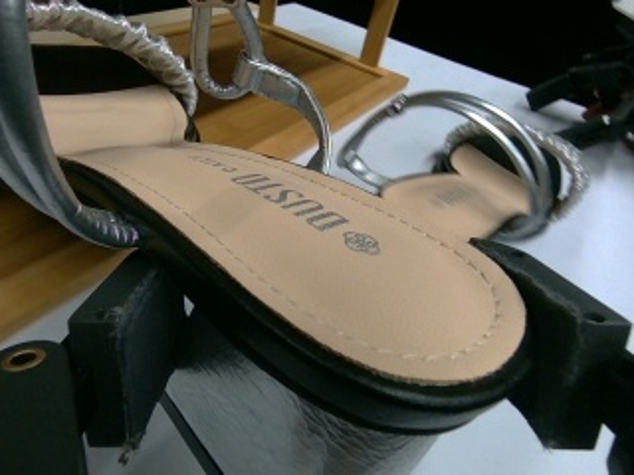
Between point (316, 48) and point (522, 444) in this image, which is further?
point (316, 48)

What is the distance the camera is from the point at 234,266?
0.07 metres

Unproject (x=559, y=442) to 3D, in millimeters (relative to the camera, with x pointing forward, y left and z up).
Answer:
(76, -41, -35)

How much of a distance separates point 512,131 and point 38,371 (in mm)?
200

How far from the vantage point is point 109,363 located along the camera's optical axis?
6.2cm

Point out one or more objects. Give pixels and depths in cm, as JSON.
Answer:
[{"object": "tan insole", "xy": [331, 287], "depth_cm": 7.1}]

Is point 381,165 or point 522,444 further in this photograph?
point 381,165

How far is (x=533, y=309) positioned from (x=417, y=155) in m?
0.28

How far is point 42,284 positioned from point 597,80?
482mm

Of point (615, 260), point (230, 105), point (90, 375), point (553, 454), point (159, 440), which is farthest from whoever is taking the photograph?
point (230, 105)

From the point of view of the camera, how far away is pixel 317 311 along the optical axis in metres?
0.07

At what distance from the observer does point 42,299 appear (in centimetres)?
16.7

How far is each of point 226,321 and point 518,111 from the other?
1.577 ft

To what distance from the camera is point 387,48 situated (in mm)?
538

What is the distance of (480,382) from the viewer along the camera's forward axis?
0.201 feet

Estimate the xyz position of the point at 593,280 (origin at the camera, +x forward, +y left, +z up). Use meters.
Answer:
(0.275, -0.169, -0.026)

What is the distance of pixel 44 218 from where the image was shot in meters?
0.20

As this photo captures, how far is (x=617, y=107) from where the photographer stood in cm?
39.7
